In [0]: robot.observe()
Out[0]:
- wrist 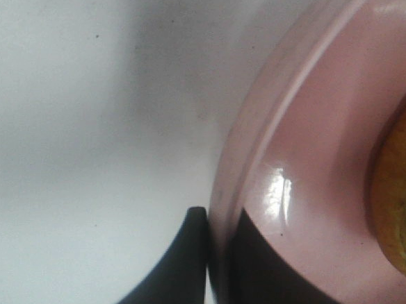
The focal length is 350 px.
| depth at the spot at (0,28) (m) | 0.114 |
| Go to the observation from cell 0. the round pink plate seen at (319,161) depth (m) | 0.138 |
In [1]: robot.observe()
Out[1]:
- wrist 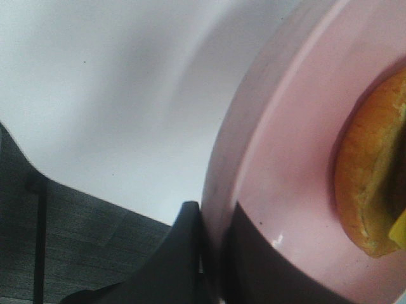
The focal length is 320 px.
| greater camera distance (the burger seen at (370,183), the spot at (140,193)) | spot at (140,193) |
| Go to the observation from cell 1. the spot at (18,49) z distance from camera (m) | 0.160 |
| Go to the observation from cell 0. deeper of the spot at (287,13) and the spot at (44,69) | spot at (287,13) |
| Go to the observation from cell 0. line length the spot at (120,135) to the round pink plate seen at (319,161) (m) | 0.082 |
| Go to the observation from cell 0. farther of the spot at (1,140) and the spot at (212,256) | spot at (1,140) |
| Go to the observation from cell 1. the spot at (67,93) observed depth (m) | 0.179 |
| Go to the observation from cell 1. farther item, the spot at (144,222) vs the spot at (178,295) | spot at (144,222) |
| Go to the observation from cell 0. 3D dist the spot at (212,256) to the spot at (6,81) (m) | 0.092 |
